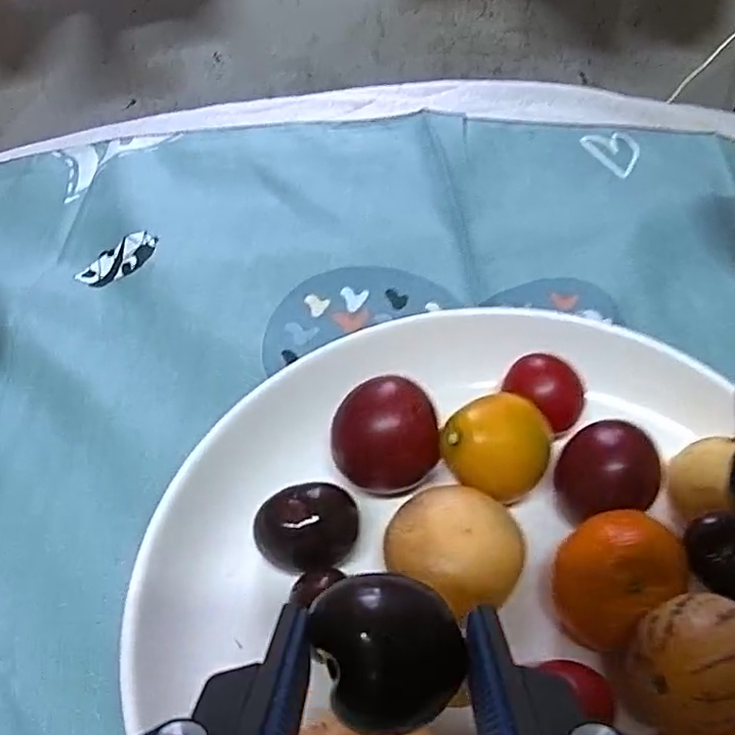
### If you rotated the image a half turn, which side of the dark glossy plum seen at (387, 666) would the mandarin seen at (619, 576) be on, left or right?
left

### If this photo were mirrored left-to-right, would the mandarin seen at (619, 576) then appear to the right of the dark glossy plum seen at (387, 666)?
no

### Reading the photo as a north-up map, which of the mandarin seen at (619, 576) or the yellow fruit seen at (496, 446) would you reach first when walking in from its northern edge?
the yellow fruit

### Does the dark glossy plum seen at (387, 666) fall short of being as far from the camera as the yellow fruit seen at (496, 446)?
yes

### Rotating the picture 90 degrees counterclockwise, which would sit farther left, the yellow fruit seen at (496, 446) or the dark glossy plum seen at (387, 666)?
the yellow fruit

